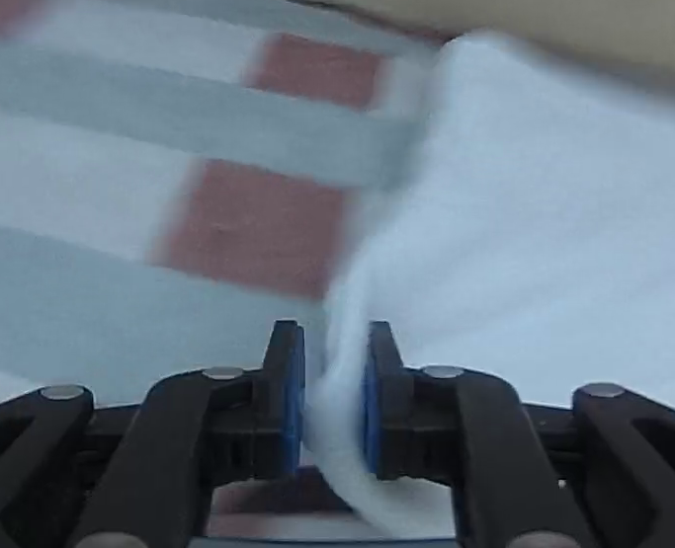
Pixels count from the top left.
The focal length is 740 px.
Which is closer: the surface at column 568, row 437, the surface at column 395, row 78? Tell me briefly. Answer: the surface at column 568, row 437
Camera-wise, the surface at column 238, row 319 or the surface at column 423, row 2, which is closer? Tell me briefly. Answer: The surface at column 238, row 319 is closer.
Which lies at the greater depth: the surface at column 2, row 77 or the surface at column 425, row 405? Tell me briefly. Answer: The surface at column 2, row 77 is farther.
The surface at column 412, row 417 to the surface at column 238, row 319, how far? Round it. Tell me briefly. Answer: I'd say 17 cm.
